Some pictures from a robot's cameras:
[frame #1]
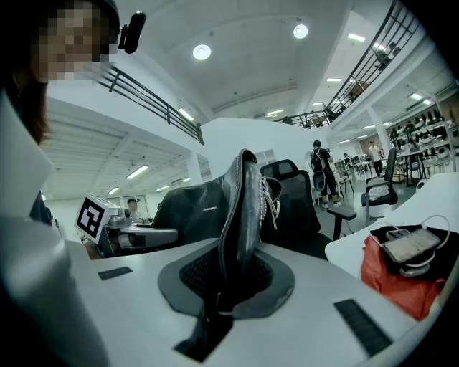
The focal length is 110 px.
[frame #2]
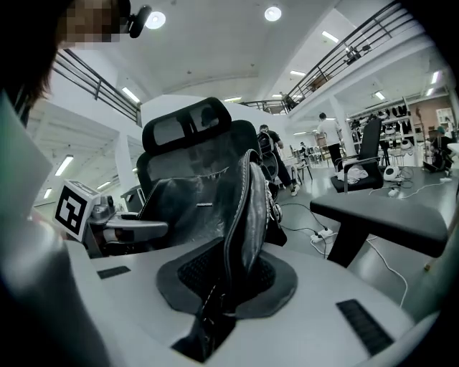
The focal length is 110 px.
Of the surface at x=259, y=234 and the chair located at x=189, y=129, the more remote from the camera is the chair located at x=189, y=129.
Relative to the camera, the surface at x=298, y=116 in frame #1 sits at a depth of 3.9 meters.
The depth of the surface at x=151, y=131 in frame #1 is 1.7 meters.
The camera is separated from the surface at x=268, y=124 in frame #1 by 3.0 meters.
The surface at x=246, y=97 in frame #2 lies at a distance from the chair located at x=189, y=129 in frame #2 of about 6.0 meters.
